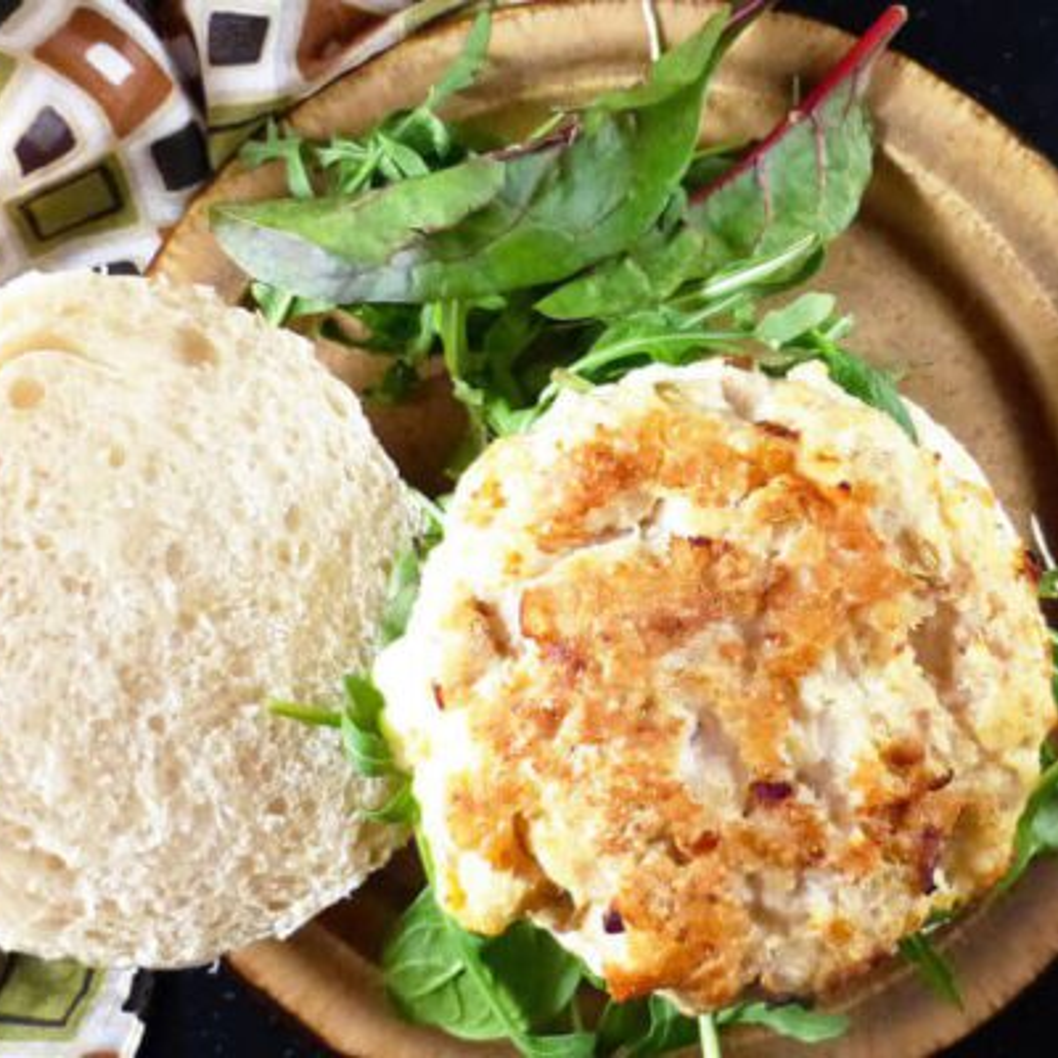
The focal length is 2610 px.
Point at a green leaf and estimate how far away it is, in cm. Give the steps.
Position in the image: (493, 204)
Opposite edges: (260, 279), (694, 136)
Size in the image = √((694 - 260)² + (279 - 136)²) = 457 px
Physical size ≈ 7.0 cm
Distance from the camera = focal length · physical size / size in the image = 2610 · 7.0 / 457 = 40.0 cm
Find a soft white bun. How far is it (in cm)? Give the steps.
Position in the image: (96, 622)
Opposite edges: (91, 961), (107, 279)
Size in the image = √((107 - 91)² + (961 - 279)²) = 682 px
Physical size ≈ 10.3 cm
Distance from the camera = focal length · physical size / size in the image = 2610 · 10.3 / 682 = 39.4 cm
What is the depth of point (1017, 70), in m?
0.469
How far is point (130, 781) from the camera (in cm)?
39.3
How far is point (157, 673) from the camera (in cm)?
39.1
